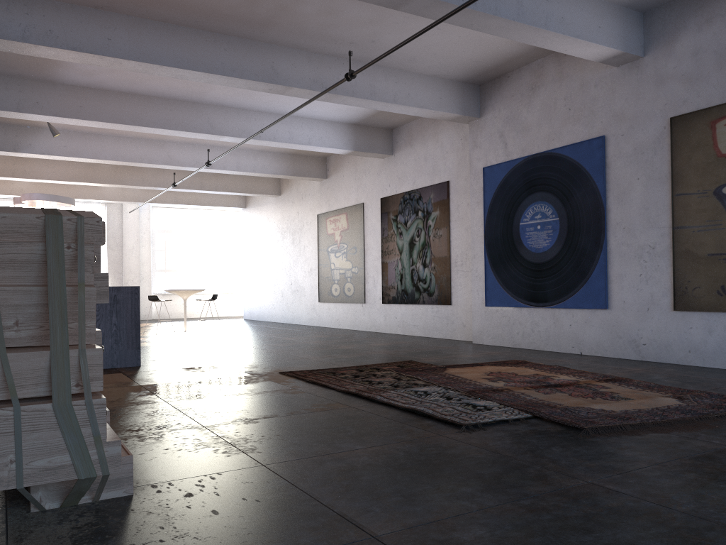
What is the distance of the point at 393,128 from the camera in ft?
39.8

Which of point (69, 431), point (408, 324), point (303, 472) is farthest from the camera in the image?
point (408, 324)

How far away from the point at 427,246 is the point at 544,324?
330 cm

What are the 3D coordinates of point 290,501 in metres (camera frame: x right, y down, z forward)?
(-0.41, 0.89, 2.61)

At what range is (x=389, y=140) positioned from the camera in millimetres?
12160

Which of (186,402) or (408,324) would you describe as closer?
(186,402)

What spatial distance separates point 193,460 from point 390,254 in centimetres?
923

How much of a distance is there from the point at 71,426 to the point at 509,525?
1691 millimetres

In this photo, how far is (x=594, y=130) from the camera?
778cm

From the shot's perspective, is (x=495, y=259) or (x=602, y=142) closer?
(x=602, y=142)

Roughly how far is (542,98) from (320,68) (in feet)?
9.87

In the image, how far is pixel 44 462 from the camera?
2352 mm

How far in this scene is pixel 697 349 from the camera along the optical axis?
6.65m

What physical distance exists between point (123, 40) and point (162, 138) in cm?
582

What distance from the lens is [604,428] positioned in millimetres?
3823

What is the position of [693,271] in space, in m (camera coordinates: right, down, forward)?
(3.22, -0.16, 6.67)

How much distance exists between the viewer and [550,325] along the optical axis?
8.44 m

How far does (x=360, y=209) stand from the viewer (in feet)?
43.7

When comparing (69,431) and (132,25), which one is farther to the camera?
(132,25)

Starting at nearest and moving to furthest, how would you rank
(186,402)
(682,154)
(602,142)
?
(186,402) → (682,154) → (602,142)

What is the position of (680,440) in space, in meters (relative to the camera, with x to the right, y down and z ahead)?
(1.63, 0.86, 3.51)

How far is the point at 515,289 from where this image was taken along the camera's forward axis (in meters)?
9.00

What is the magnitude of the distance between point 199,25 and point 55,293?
5713mm
